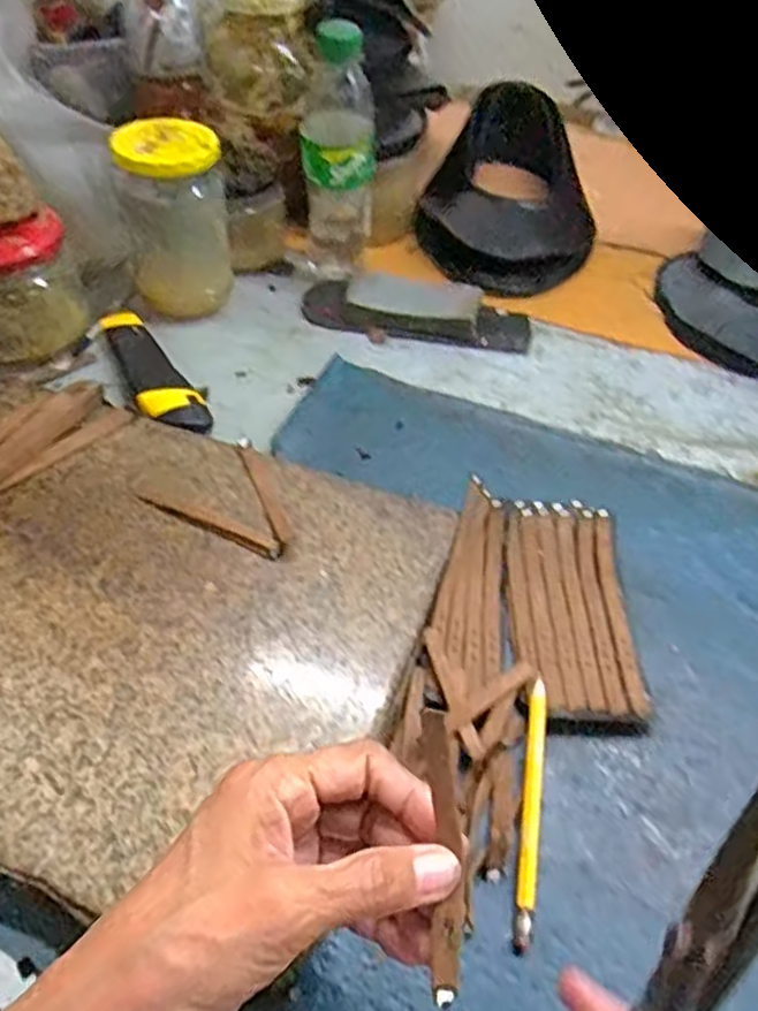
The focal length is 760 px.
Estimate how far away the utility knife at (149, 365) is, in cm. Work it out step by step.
Edges: (105, 316), (205, 434)
Physical size across the view ≈ 11.2 cm
Apparent size = √((205 − 105)² + (434 − 316)²) = 155 px
Depth = focal length × physical size / apparent size = 760 × 11.2 / 155 = 54.9 cm
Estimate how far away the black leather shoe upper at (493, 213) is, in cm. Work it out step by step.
Edges: (504, 80), (504, 297)
Physical size across the view ≈ 19.6 cm
Apparent size = 297 − 80 = 217 px
Depth = focal length × physical size / apparent size = 760 × 19.6 / 217 = 68.6 cm
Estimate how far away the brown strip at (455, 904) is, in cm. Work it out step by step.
Edges: (438, 710), (451, 1004)
Physical size across the view ≈ 9.7 cm
Apparent size = √((451 − 438)² + (1004 − 710)²) = 294 px
Depth = focal length × physical size / apparent size = 760 × 9.7 / 294 = 25.1 cm
